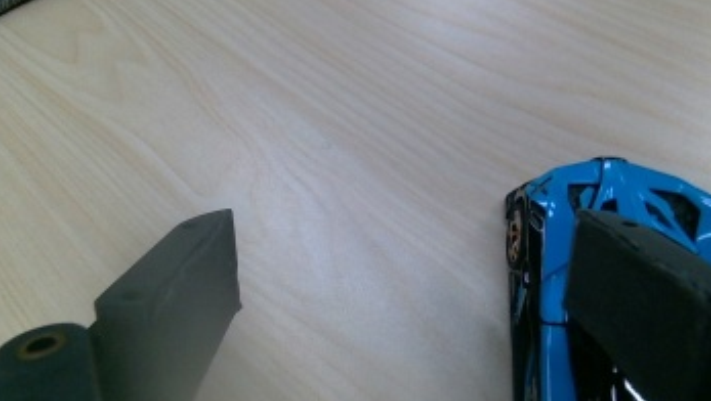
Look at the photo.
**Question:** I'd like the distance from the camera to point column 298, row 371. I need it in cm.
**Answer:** 13.9 cm.

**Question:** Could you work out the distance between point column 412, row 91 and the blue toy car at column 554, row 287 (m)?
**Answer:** 0.106 m.

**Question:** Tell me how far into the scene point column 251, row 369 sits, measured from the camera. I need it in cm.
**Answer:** 14.1 cm.

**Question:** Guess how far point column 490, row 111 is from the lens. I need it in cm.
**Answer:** 18.4 cm.

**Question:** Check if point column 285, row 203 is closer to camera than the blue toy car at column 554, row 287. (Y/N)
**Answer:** N.

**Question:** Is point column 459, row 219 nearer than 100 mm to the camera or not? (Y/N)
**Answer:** N.

